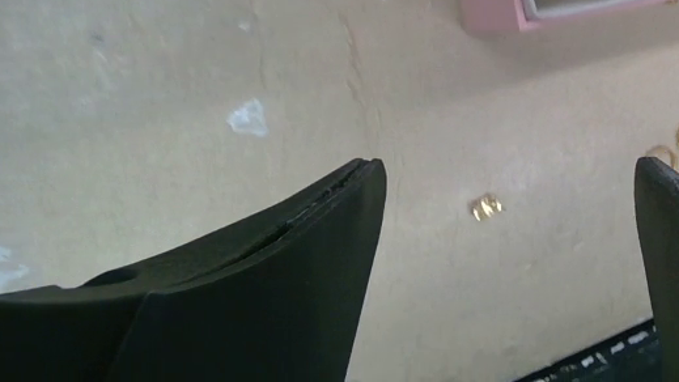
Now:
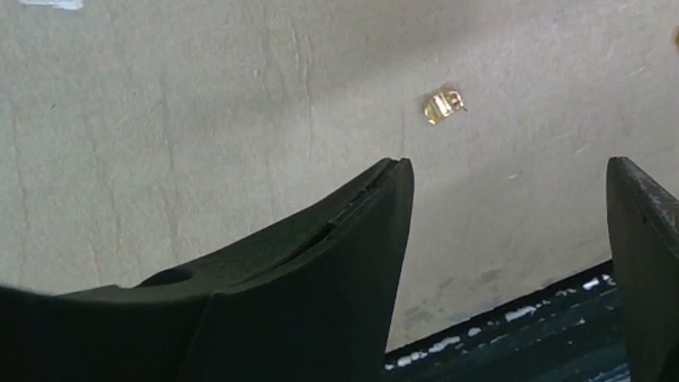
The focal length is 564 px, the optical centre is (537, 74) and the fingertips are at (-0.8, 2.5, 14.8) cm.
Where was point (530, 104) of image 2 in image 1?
[543, 209]
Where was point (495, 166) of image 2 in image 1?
[517, 257]
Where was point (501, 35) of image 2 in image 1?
[525, 159]
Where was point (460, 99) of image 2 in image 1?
[497, 203]
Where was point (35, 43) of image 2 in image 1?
[234, 157]
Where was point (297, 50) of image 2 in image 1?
[393, 166]
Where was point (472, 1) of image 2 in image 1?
[508, 135]
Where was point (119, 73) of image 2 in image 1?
[279, 178]
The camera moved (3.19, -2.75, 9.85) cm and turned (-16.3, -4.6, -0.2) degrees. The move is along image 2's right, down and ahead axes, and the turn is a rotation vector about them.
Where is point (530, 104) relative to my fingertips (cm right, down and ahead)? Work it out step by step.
Match in image 1: (543, 209)
Lens distortion: small
Without the rotation = (543, 209) rotated by (16.3, 4.6, 0.2) degrees = (588, 46)
Parallax in x = 588 - 530 = 58 px
Pixels from centre = 588 - 537 = 51 px
Depth = (focal length * move right - pixels from centre * move ahead) / parallax = (564 * 3.19 - 51 * 9.85) / 58 = (1799.16 - 502.35) / 58 = 1296.81 / 58 = 22.4 cm
Right of the camera = (x - centre x) * depth / focal length = (530 - 537) * 22.4 / 564 = -0.3 cm
Down from the camera = (y - centre y) * depth / focal length = (104 - 74) * 22.4 / 564 = 1.2 cm
Offset = (right, down, depth) - fingertips = (-0.3, 1.2, 22.4) - (-0.8, 2.5, 14.8) = (0.5, -1.3, 7.6) cm
Would closing now pinch that exact spot? no
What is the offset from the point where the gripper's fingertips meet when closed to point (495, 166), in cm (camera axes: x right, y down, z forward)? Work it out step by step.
Match in image 1: (517, 257)
Lens distortion: small
Without the rotation = (517, 257) rotated by (16.3, 4.6, 0.2) degrees = (562, 90)
Parallax in y = 90 - 166 = -76 px
Pixels from centre = 90 - 74 = 16 px
Depth = (focal length * move down - pixels from centre * move ahead) / parallax = (564 * (-2.75) - 16 * 9.85) / (-76) = (-1551 - 157.6) / (-76) = -1708.6 / (-76) = 22.5 cm
Right of the camera = (x - centre x) * depth / focal length = (495 - 537) * 22.5 / 564 = -1.7 cm
Down from the camera = (y - centre y) * depth / focal length = (166 - 74) * 22.5 / 564 = 3.7 cm
Offset = (right, down, depth) - fingertips = (-1.7, 3.7, 22.5) - (-0.8, 2.5, 14.8) = (-0.9, 1.2, 7.7) cm
Would closing now pinch that exact spot? no
